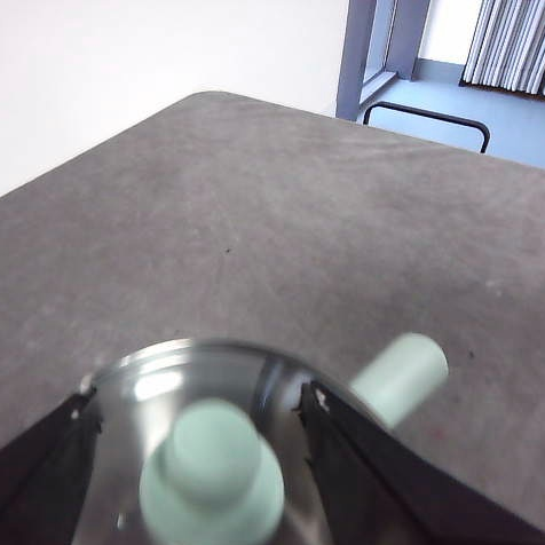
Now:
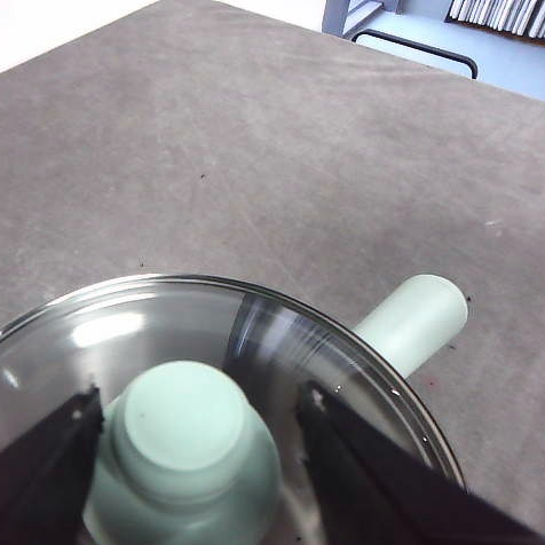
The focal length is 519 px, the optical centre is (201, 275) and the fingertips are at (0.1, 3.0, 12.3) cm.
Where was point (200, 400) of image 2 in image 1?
[226, 430]
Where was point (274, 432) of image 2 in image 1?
[281, 463]
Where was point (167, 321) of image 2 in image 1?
[202, 378]
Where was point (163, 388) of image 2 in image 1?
[200, 422]
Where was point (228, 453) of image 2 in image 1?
[246, 468]
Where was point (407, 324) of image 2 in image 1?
[394, 378]
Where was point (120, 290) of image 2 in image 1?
[160, 354]
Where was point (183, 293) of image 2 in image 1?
[213, 356]
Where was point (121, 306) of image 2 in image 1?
[167, 367]
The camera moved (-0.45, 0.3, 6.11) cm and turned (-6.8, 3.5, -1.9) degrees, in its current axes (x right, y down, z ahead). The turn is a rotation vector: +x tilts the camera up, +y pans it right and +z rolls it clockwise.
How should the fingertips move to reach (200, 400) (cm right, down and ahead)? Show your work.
Match in image 1: (226, 430)
Lens distortion: small
Without the rotation = (226, 430) rotated by (6.8, -3.5, 1.9) degrees = (190, 365)
Parallax in y = 365 - 400 = -35 px
Pixels from centre = 365 - 275 = 90 px
Depth = (focal length * move down - pixels from centre * move ahead) / parallax = (519 * 0.3 - 90 * 6.11) / (-35) = (155.7 - 549.9) / (-35) = -394.2 / (-35) = 11.3 cm
Right of the camera = (x - centre x) * depth / focal length = (200 - 201) * 11.3 / 519 = 0.0 cm
Down from the camera = (y - centre y) * depth / focal length = (400 - 275) * 11.3 / 519 = 2.7 cm
Offset = (right, down, depth) - fingertips = (0.0, 2.7, 11.3) - (0.1, 3.0, 12.3) = (-0.1, -0.3, -1.0) cm
Between the fingers? yes
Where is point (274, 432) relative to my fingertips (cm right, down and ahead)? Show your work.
Match in image 1: (281, 463)
Lens distortion: small
Without the rotation = (281, 463) rotated by (6.8, -3.5, 1.9) degrees = (242, 397)
Parallax in y = 397 - 432 = -35 px
Pixels from centre = 397 - 275 = 122 px
Depth = (focal length * move down - pixels from centre * move ahead) / parallax = (519 * 0.3 - 122 * 6.11) / (-35) = (155.7 - 745.42) / (-35) = -589.72 / (-35) = 16.8 cm
Right of the camera = (x - centre x) * depth / focal length = (274 - 201) * 16.8 / 519 = 2.4 cm
Down from the camera = (y - centre y) * depth / focal length = (432 - 275) * 16.8 / 519 = 5.1 cm
Offset = (right, down, depth) - fingertips = (2.4, 5.1, 16.8) - (0.1, 3.0, 12.3) = (2.3, 2.1, 4.5) cm
Between the fingers? no
